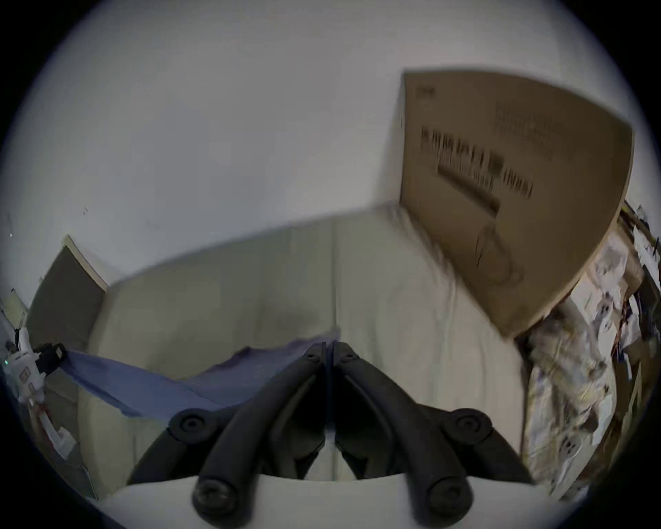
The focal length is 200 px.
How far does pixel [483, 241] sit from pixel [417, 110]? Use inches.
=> 16
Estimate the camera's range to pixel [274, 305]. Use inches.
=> 16
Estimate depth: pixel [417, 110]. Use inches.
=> 16
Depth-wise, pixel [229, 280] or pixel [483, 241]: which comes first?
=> pixel [483, 241]
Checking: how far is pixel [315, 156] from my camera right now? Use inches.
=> 21
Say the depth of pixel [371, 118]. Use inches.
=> 18
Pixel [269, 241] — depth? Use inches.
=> 22
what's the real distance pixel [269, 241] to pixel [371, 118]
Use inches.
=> 19
